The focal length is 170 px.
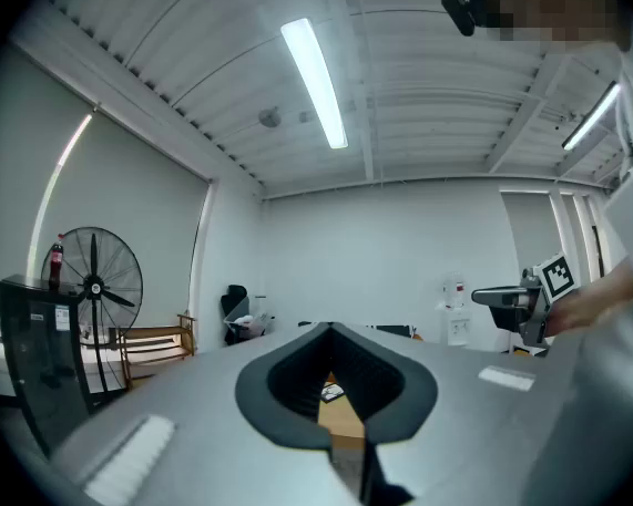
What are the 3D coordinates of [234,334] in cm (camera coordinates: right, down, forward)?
(-100.0, 100.3, 185.9)

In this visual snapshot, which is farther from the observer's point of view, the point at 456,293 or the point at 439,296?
the point at 439,296

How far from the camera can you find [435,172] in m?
1.929

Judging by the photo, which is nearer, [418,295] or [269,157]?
[418,295]

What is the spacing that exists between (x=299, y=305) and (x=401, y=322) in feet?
4.744

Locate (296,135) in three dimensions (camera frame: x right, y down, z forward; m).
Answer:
(-0.262, -1.415, 1.751)

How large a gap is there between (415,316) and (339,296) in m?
1.044

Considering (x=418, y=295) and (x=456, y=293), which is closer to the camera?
(x=456, y=293)

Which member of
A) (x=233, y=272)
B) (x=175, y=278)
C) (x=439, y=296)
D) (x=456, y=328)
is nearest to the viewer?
(x=456, y=328)

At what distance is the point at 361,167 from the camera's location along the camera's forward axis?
2283mm

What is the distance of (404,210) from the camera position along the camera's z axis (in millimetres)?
2189

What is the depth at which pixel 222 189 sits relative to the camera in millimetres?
2148

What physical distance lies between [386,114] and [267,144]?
4.861ft

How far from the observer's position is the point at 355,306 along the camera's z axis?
2.201 m

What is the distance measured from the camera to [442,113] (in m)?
1.146

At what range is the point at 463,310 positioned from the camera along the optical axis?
1.488m

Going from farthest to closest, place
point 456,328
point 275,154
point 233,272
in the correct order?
point 233,272 → point 275,154 → point 456,328

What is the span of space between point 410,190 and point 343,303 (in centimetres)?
195.3

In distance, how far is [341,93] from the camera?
1.173 meters

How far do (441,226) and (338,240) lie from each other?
151.0 centimetres

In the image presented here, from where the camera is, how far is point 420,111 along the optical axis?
1203mm

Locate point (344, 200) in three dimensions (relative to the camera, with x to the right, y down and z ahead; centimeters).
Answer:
(43.4, -82.6, 254.3)

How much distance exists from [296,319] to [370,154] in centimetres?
247.3
